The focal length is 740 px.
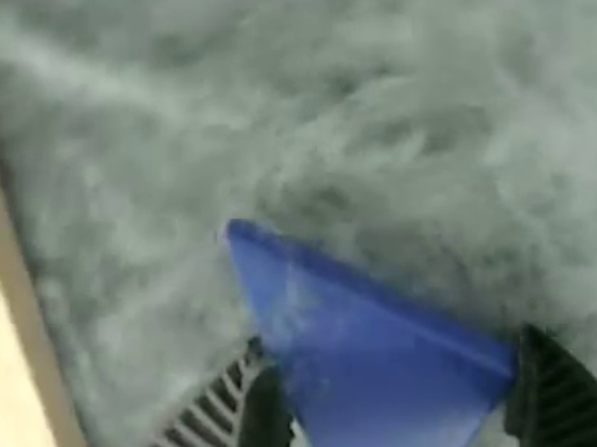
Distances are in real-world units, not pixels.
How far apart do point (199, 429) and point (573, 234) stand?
0.063 meters

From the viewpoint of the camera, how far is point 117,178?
0.382ft

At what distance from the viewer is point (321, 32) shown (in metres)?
0.110

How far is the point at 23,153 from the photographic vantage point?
0.116 metres

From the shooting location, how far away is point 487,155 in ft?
0.365

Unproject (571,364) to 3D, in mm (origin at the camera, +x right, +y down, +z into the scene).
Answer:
(41, 21, 107)

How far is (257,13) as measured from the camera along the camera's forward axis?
0.110 m

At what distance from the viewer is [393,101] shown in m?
0.111

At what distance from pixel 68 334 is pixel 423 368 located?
56 mm

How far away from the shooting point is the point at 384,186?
0.372 ft

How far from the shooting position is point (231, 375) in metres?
0.113

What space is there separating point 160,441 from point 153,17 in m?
0.059

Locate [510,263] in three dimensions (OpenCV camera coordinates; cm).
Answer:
(3.4, 0.6, 11.5)

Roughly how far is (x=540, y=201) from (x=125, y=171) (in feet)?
0.207
